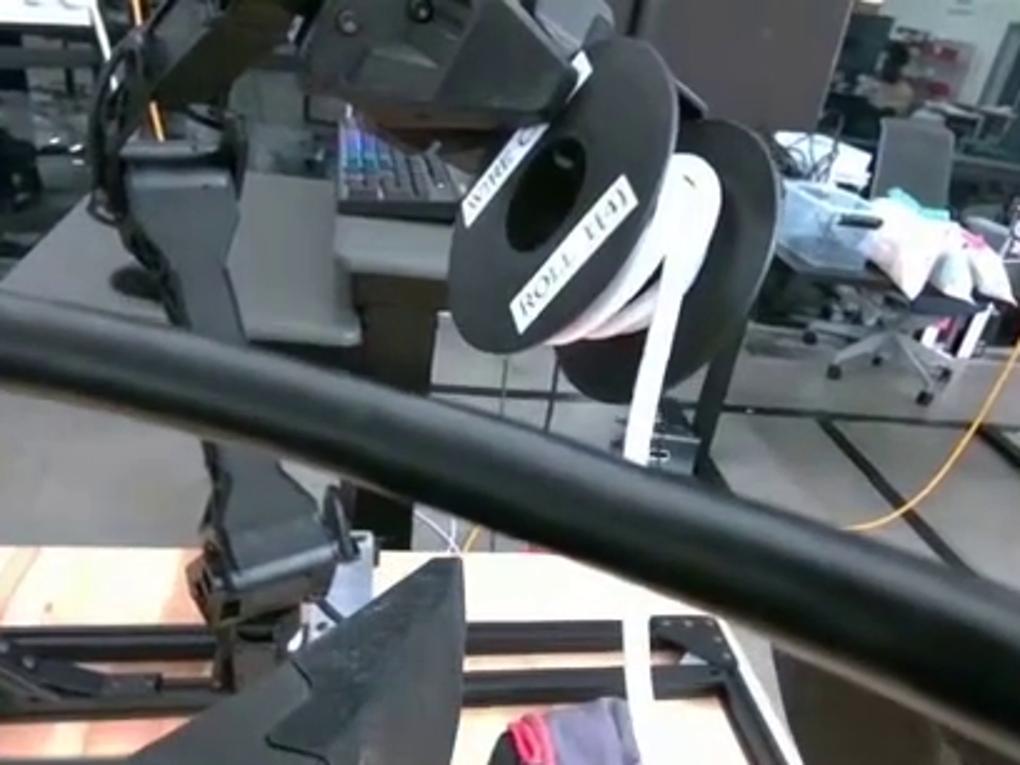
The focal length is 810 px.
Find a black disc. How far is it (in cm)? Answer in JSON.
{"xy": [521, 283], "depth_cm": 16.5}
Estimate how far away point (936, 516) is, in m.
2.579
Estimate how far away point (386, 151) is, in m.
1.065
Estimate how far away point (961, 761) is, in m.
0.065
